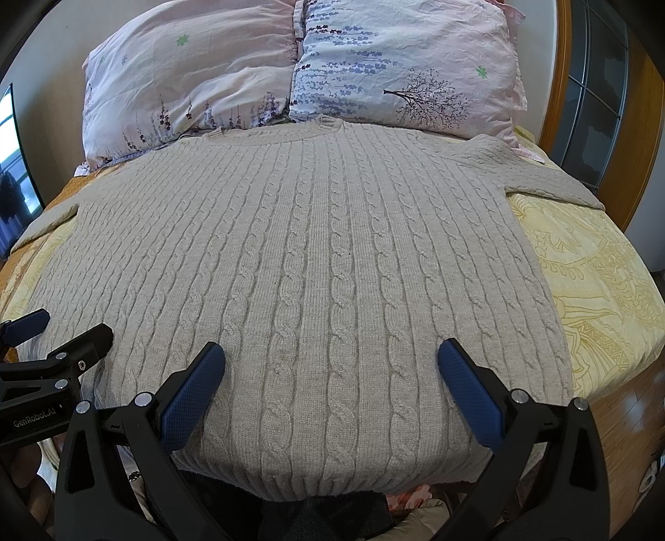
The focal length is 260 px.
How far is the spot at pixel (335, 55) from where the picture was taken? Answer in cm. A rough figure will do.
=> 30 cm
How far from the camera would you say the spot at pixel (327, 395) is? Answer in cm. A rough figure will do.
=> 10 cm
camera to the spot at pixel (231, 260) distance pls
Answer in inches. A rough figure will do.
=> 6 in
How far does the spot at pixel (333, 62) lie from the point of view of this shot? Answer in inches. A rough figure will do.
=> 12 in
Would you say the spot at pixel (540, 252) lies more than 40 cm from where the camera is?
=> no
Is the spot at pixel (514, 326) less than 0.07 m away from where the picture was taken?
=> no
